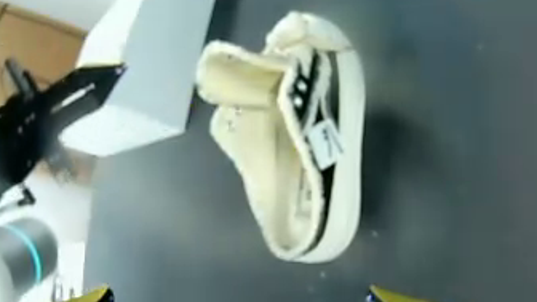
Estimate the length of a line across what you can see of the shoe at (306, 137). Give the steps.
Actual size ≈ 12.4 cm
Endpoints: (236, 164), (363, 117)
Size in the image = sqrt((363 - 236)^2 + (164 - 117)^2) = 135 px
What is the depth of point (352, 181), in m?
0.27
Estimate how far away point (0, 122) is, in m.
0.24
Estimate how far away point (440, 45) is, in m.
0.26
